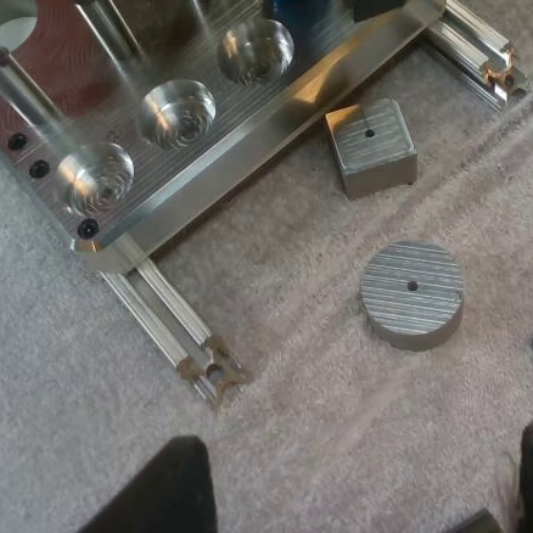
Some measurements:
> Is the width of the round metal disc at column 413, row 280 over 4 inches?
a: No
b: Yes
a
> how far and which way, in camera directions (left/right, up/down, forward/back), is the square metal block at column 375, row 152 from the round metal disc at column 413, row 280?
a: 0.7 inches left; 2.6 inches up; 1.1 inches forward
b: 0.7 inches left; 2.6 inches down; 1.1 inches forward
a
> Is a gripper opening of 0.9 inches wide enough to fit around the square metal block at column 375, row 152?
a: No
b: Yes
a
